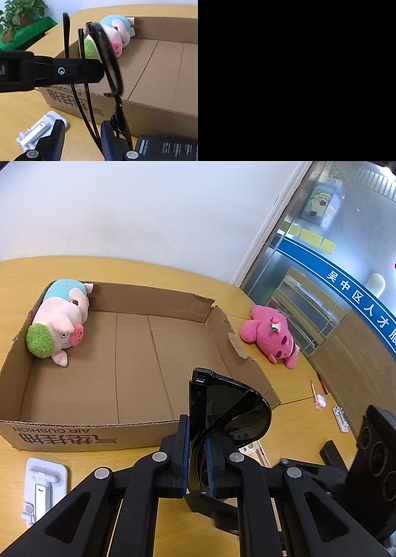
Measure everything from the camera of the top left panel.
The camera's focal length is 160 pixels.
Input: From the camera's point of view, how much farther is pixel (13, 11) than pixel (144, 43)? I need it in cm. Return JSON.
Output: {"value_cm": 60.5}
Input: From the camera's point of view, how much farther is pixel (19, 150) than the black flat box seen at (171, 151)? I need it in cm. Return JSON.
Output: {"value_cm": 10.1}
Input: From the camera's point of view, how much farther is pixel (193, 13) than pixel (169, 71)? I need it in cm. Return JSON.
Output: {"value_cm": 26.8}
Input: From the camera's point of view, how much farther is pixel (7, 140) than pixel (3, 160)? I need it in cm. Return JSON.
Output: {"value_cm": 4.4}
